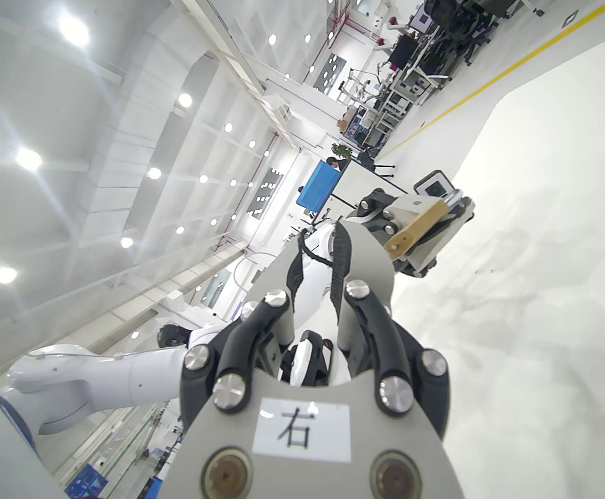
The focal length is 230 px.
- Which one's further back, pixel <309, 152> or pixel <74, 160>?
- Pixel <309, 152>
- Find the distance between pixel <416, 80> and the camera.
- 3.84 m
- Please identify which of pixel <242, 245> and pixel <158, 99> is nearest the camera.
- Pixel <158, 99>
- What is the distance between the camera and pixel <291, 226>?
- 6.04 m
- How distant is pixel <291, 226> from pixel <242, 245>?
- 1.50 m
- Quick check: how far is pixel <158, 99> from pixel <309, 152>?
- 3.78 m
